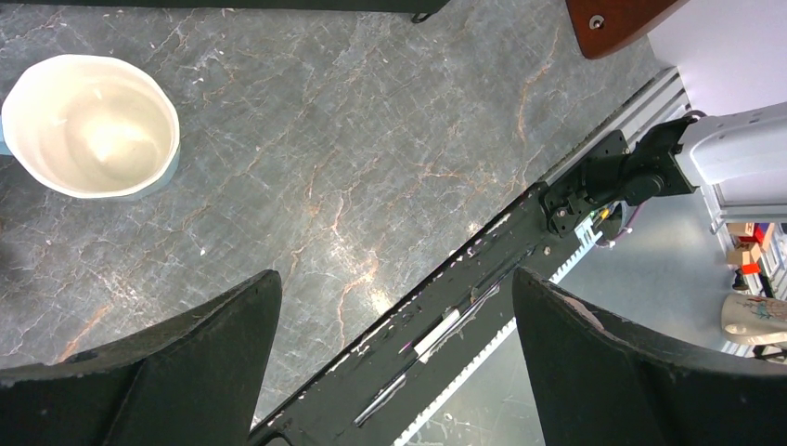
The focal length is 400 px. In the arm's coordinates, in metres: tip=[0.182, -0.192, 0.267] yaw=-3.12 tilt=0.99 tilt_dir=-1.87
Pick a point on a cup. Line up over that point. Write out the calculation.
Cup: pixel (88, 116)
Going straight down, the gripper lands at: (276, 253)
Offset right in the picture ≈ -0.141 m
Offset up in the picture ≈ 0.103 m
Picture right, in the arm's axes = (cos(yaw), sin(yaw)) = (cos(-3.12), sin(-3.12)) = (-1.000, -0.022)
Picture up, in the arm's axes = (-sin(yaw), cos(yaw)) = (0.022, -1.000)
Move = offset right × picture right + offset up × picture up = -0.141 × (-1.000, -0.022) + 0.103 × (0.022, -1.000) = (0.143, -0.100) m
Target = tip + move = (0.182, -0.192) + (0.143, -0.100) = (0.325, -0.292) m
Length of the move = √(0.143² + (-0.100)²) = 0.174 m
Lined up already (within 0.02 m)? 0.174 ≥ 0.02, so no
